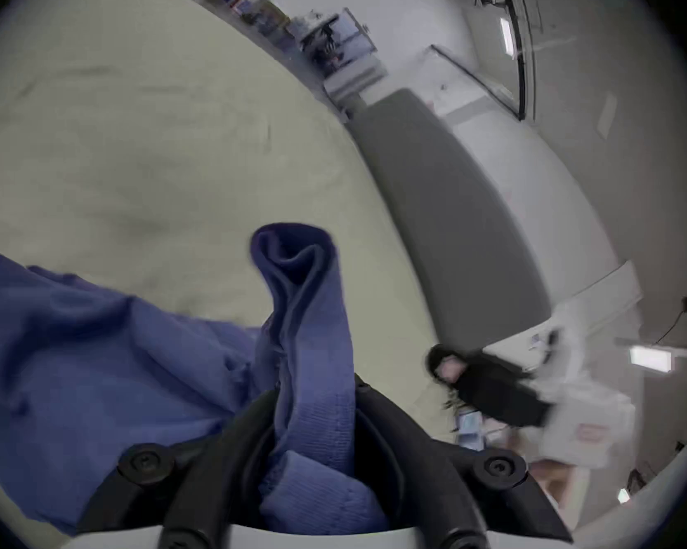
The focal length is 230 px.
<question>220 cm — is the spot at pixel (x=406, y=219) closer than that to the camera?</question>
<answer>Yes</answer>
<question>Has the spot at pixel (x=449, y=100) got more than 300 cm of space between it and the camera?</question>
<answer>Yes</answer>
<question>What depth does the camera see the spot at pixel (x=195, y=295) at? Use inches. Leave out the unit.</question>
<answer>6.9</answer>
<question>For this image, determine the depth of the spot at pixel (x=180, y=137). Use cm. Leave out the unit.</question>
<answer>20.6</answer>
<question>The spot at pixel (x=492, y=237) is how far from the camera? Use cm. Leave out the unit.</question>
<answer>81.1</answer>
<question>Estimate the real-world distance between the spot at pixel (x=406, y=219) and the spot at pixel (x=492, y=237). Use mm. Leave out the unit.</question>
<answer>387</answer>
